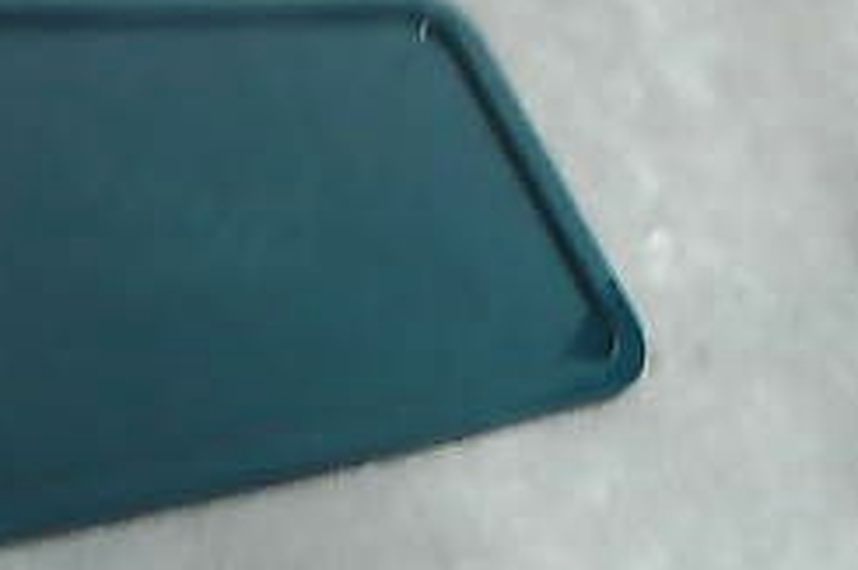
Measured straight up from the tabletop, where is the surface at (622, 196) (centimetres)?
~0.0cm
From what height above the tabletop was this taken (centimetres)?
~33.2cm
